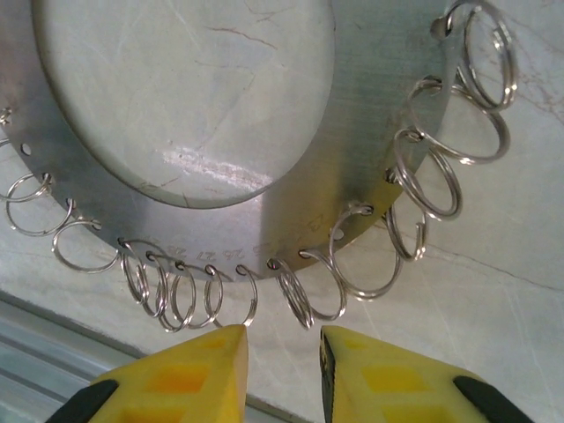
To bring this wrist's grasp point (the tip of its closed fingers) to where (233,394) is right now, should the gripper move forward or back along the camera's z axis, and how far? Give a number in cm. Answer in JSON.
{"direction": "back", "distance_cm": 2.2}

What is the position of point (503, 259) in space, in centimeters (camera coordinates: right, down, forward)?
(6.1, 1.3, 9.3)

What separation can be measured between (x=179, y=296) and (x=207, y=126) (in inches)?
2.62

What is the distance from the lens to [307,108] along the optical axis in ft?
0.30

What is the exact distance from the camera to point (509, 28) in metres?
0.07

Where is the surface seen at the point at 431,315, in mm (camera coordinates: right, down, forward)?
(47, 31, 105)

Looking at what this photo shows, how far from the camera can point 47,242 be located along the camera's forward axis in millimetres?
139

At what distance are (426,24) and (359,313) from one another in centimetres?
8.3

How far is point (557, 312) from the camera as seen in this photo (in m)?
0.09

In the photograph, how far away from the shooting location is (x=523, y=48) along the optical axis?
7.4 cm

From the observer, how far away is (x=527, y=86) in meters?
0.08

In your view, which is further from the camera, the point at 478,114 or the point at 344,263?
the point at 344,263

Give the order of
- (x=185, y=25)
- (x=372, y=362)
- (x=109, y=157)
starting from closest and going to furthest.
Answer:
(x=372, y=362) → (x=185, y=25) → (x=109, y=157)

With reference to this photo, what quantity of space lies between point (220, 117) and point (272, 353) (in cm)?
8.7

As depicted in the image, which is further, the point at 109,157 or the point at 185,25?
the point at 109,157

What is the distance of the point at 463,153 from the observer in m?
0.09

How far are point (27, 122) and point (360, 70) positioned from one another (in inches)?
4.13

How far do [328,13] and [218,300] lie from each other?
97 mm

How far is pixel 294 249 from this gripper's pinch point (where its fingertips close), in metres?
0.03

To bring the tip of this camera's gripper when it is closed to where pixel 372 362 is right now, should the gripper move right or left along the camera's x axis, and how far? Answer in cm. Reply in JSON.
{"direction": "right", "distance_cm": 1.8}

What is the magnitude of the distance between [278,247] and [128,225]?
5.2 cm

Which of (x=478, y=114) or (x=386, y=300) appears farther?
(x=386, y=300)

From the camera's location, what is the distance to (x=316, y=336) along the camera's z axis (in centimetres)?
12.1

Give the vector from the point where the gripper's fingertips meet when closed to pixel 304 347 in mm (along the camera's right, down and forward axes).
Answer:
(8, 13, 31)

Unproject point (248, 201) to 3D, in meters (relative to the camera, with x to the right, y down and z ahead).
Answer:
(-0.009, -0.003, 0.106)

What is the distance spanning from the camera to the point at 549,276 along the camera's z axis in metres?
0.09

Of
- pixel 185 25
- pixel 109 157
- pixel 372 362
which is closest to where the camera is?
pixel 372 362
